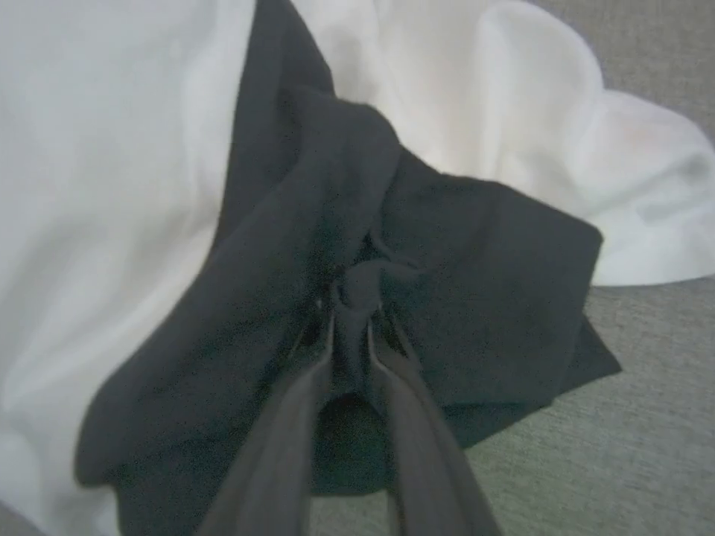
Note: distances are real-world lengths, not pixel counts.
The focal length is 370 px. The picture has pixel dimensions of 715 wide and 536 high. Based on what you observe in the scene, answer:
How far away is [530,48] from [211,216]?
0.131m

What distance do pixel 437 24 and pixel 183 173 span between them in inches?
4.51

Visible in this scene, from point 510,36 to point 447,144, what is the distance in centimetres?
4.4

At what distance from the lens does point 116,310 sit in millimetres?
133

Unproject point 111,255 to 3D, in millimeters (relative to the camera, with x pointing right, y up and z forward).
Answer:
(-96, 5, 137)

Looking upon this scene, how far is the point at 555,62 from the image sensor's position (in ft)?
0.422

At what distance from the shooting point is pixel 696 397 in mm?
112

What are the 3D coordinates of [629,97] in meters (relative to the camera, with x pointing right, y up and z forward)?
(0.097, 0.061, 0.133)

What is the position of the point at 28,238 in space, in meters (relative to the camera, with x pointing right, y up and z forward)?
(-0.131, 0.012, 0.135)

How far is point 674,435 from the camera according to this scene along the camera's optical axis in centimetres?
11.1

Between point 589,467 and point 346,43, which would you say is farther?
point 346,43

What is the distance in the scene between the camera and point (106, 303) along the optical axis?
0.133m

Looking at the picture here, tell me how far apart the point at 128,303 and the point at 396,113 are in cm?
12.4

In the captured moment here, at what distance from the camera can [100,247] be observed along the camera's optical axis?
137mm

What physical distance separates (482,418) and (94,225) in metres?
0.158

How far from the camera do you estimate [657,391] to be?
0.114 metres

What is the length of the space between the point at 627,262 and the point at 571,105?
2.16 inches

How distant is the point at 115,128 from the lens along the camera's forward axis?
0.148 m

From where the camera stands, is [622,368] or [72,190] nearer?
[622,368]

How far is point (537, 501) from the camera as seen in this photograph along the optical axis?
0.115 meters

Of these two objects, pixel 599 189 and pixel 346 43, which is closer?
pixel 599 189
